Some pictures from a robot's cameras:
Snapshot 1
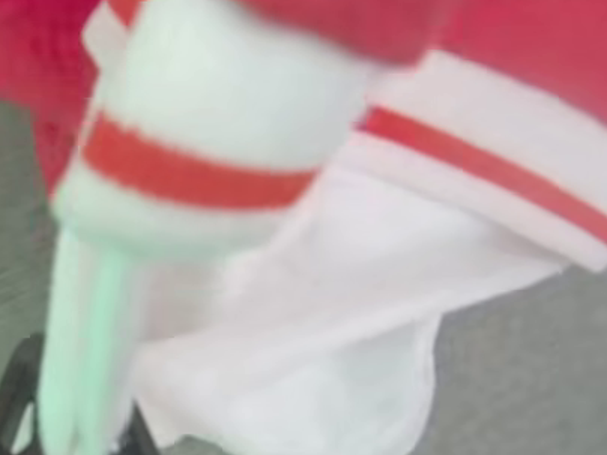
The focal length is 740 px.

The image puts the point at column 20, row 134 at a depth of 125 mm.
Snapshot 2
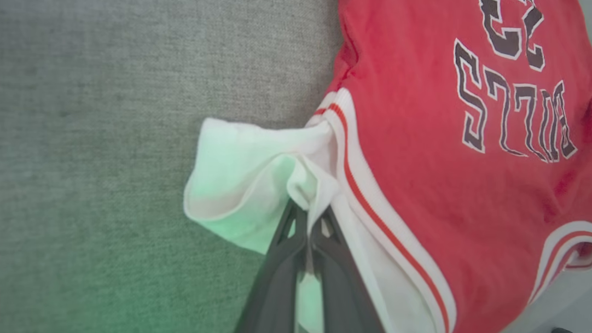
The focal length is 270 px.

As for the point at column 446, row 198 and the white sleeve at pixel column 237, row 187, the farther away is the point at column 446, row 198.
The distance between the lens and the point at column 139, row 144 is 104 mm.
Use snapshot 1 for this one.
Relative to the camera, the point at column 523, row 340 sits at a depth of 177 mm.
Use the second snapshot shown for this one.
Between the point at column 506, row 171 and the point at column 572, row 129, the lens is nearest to the point at column 506, row 171.
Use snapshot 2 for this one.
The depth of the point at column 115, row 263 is 100 mm.
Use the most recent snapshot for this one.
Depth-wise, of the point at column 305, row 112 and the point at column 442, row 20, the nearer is the point at column 305, row 112.
